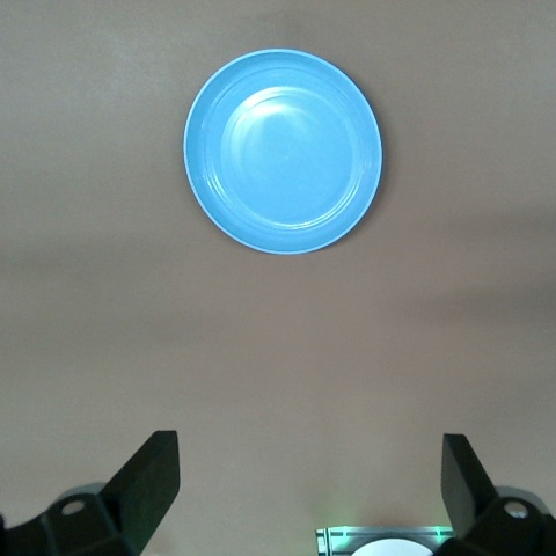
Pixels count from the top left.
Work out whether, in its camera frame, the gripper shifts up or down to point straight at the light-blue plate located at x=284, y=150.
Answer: Up
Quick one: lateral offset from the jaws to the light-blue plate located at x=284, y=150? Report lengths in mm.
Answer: 48 mm left
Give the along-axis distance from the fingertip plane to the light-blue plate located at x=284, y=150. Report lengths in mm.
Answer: 318 mm
